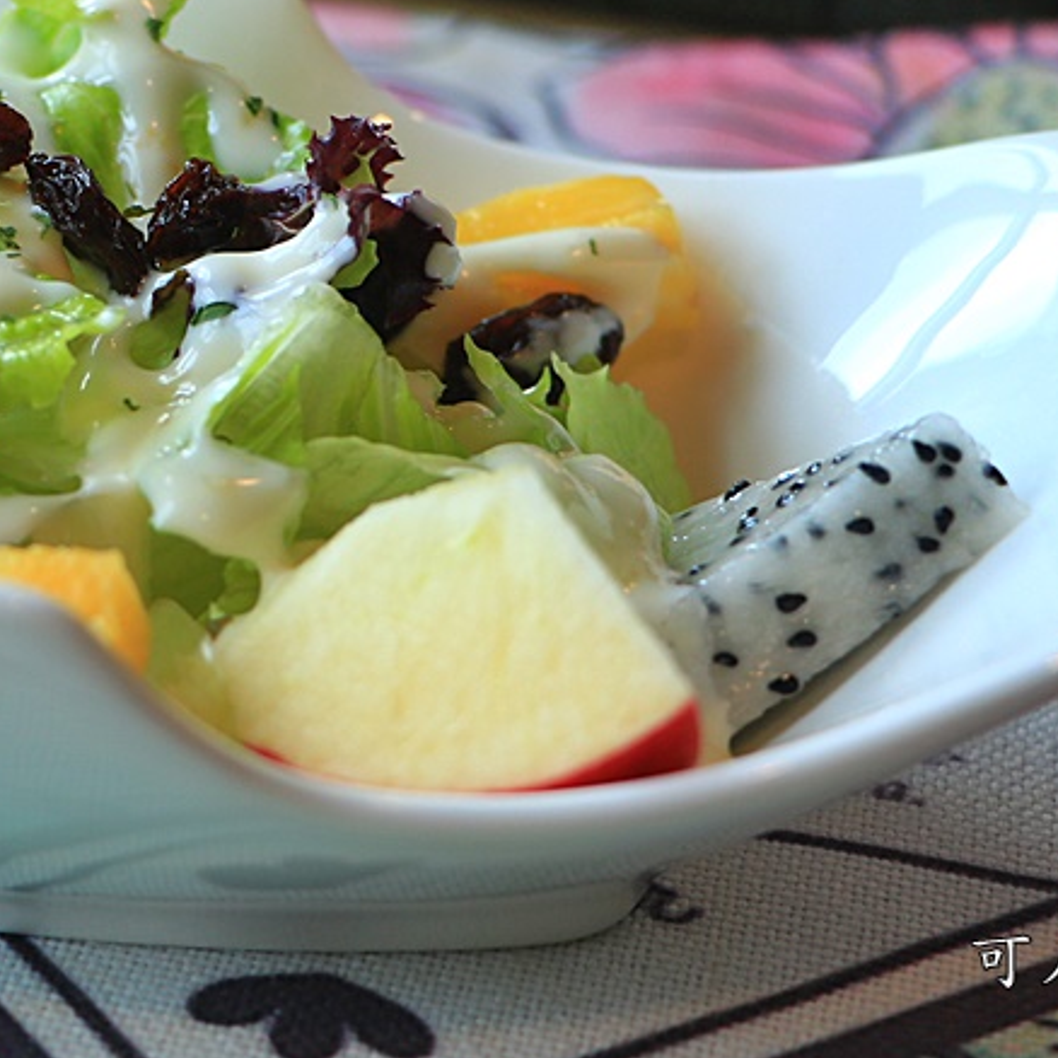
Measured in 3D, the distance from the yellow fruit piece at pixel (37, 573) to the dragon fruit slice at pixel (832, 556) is 3.7 in.
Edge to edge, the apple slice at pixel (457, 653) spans 1.3 in.
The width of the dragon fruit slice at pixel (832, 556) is 0.8 in.
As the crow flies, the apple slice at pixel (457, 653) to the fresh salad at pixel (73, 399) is 2.5 in.
